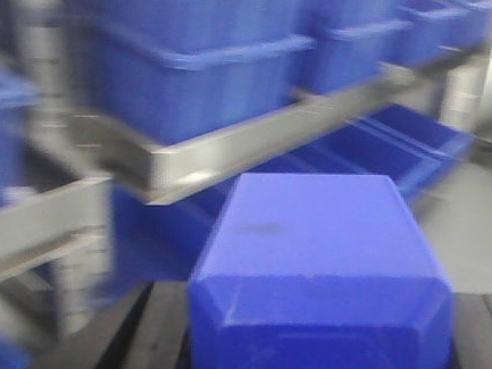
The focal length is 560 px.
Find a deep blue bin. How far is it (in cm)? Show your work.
Pixel: (320, 296)
Endpoints: (192, 331), (449, 334)
Size in pixels = sqrt((449 - 192)^2 + (334 - 331)^2) = 257 px
True size ≈ 4.3 cm
Depth = focal length * true size / size in pixels = 560 * 4.3 / 257 = 9.4 cm
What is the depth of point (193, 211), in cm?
155.9
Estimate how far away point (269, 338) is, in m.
0.087
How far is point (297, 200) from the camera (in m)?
0.123
